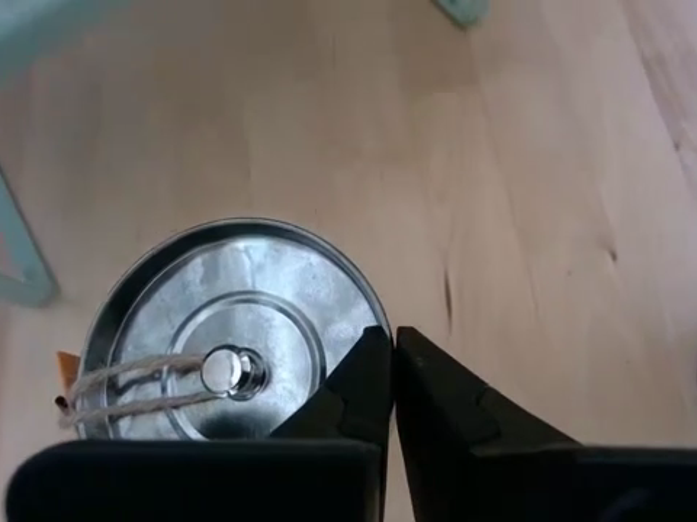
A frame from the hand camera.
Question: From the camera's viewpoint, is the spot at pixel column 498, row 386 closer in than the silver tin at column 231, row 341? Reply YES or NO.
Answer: NO.

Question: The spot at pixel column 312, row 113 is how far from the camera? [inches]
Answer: 11.0 inches.

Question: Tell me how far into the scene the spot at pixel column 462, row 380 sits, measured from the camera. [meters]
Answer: 0.076 meters.

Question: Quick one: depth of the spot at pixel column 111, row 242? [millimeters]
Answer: 264 millimeters.

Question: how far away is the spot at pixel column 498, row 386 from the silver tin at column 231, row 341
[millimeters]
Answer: 147 millimeters.

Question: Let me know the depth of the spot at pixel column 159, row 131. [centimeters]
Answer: 28.4 centimeters.

